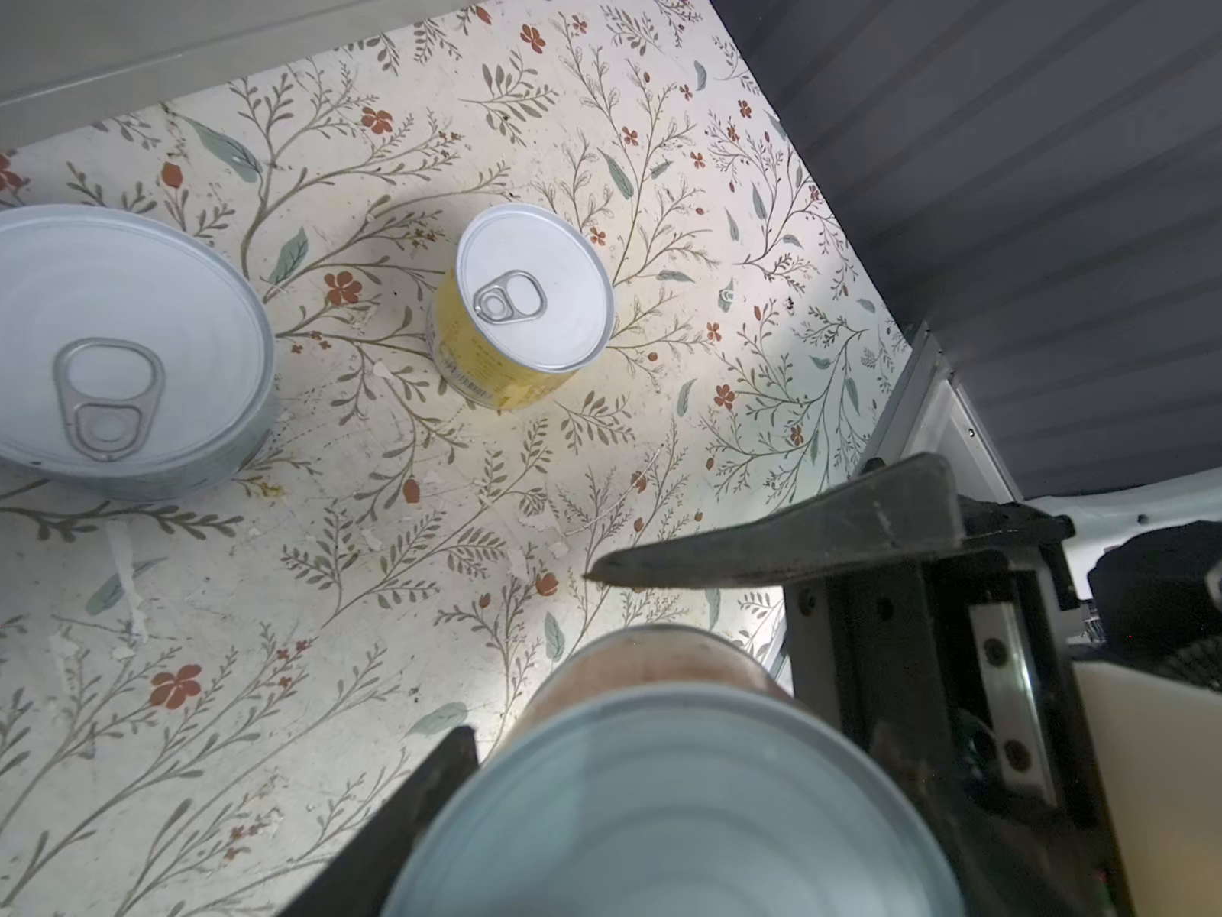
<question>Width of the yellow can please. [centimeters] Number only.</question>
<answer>7.3</answer>
